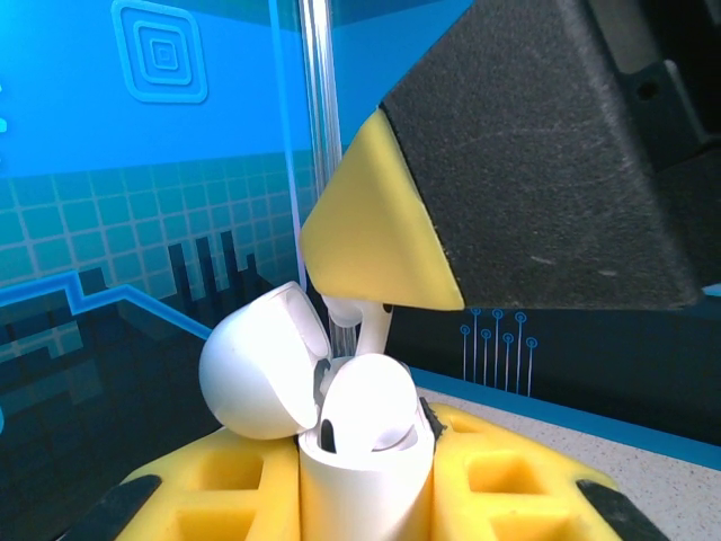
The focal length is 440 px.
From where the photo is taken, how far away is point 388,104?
0.067 metres

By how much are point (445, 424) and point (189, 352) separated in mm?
602

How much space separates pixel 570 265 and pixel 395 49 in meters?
0.706

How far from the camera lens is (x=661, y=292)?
61 millimetres

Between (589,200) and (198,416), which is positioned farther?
(198,416)

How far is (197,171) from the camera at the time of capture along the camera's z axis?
0.607 meters

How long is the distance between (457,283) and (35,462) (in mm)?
591

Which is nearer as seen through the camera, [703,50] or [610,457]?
[703,50]

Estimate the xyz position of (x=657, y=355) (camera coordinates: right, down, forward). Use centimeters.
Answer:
(39.9, 11.5, 58.3)

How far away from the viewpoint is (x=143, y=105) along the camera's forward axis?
1.760 ft

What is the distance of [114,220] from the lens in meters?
0.523

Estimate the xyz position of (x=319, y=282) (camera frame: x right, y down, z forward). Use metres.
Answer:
(-0.009, 0.003, 0.093)

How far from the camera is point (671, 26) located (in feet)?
0.221

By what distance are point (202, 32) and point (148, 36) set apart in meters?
0.082

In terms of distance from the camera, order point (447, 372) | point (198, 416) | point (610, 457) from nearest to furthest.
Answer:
point (610, 457) → point (198, 416) → point (447, 372)

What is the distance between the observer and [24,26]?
43.5cm

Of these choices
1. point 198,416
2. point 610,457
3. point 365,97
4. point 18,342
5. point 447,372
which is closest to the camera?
point 18,342

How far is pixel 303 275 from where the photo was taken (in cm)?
80.2

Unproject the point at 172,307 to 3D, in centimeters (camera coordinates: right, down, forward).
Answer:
(-25.6, 5.1, 59.6)

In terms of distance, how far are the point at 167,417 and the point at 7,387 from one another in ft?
0.657

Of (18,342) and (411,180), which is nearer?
(411,180)

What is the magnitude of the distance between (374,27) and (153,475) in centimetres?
74.8

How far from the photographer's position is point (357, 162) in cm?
7.1
